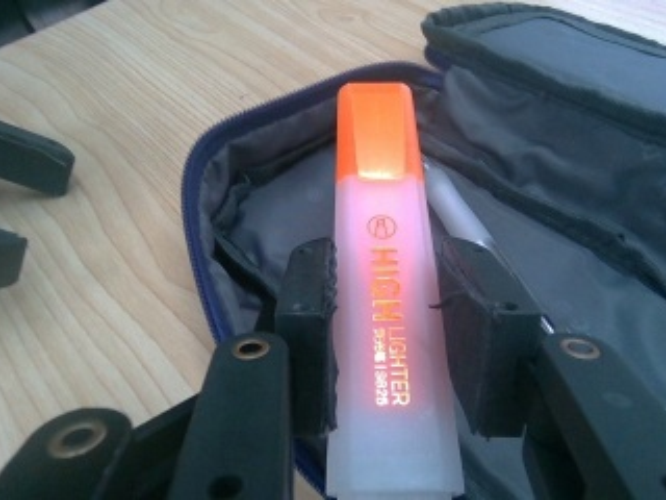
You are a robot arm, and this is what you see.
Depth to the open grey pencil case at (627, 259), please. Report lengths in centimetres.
14.6 centimetres
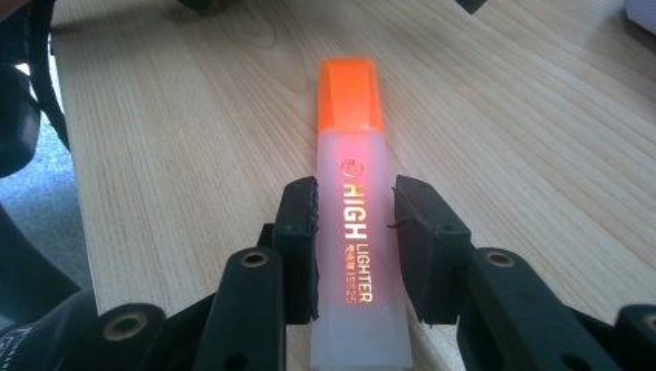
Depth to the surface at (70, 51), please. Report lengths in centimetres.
17.4 centimetres
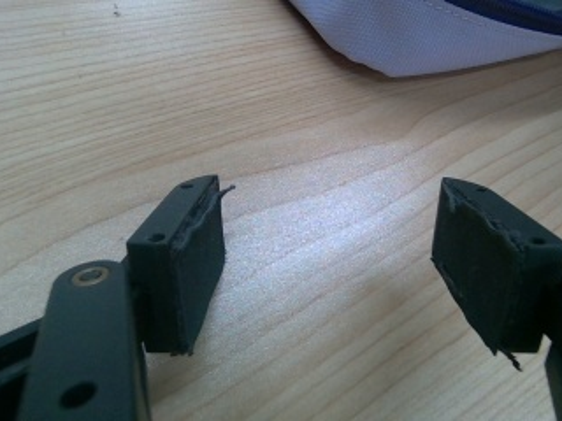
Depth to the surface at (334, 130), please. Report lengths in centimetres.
13.6 centimetres
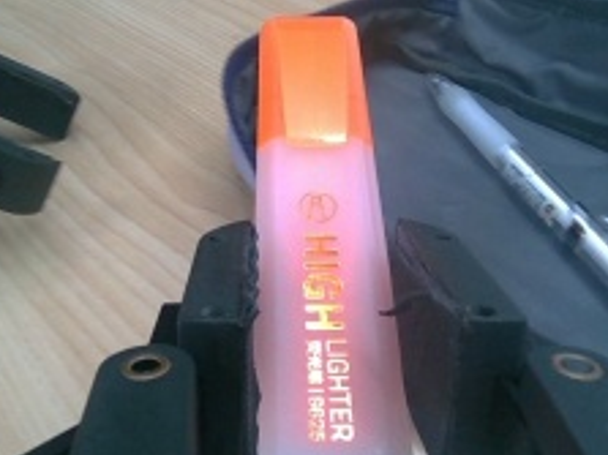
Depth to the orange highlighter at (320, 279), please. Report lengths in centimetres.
9.4 centimetres
